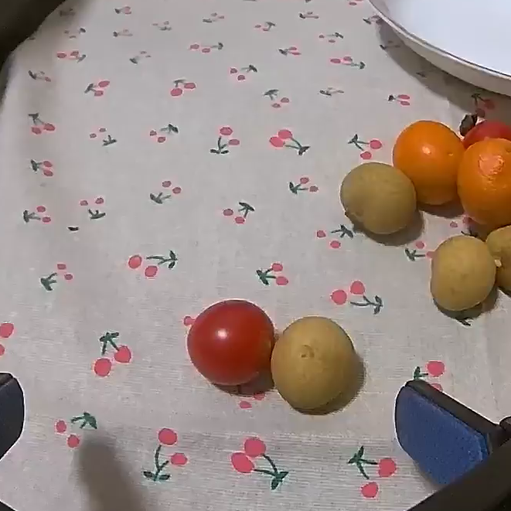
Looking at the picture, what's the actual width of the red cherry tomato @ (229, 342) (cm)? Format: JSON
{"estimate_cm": 2.8}
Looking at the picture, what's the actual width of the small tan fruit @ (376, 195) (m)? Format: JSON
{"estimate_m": 0.031}
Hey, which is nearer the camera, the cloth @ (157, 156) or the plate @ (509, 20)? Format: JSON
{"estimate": "cloth"}
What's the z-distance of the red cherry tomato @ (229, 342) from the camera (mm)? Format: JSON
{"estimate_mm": 186}
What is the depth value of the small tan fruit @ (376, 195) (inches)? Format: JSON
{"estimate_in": 8.6}
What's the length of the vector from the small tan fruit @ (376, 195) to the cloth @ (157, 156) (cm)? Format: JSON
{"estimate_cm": 10.7}
